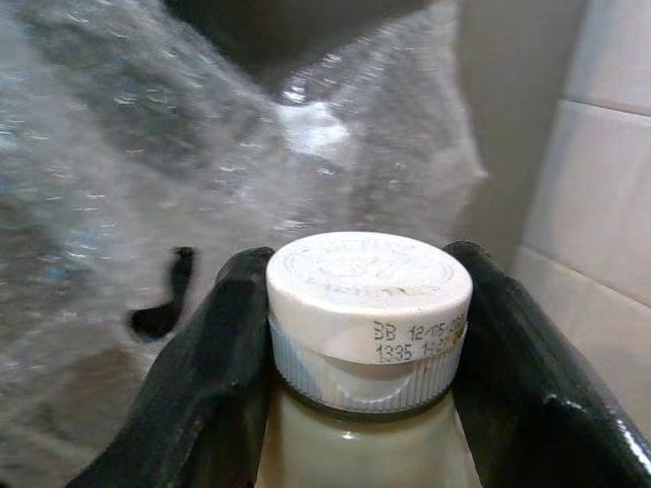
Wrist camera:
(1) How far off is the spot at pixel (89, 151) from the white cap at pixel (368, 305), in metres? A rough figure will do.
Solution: 0.14 m
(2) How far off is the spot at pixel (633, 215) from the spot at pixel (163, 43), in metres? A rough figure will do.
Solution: 0.55 m
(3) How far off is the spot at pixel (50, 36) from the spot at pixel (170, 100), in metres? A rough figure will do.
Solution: 0.04 m
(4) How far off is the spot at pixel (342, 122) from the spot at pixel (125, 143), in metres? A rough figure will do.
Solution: 0.11 m
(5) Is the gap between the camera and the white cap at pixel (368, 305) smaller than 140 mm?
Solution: yes
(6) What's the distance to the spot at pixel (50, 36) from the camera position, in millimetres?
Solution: 135 mm
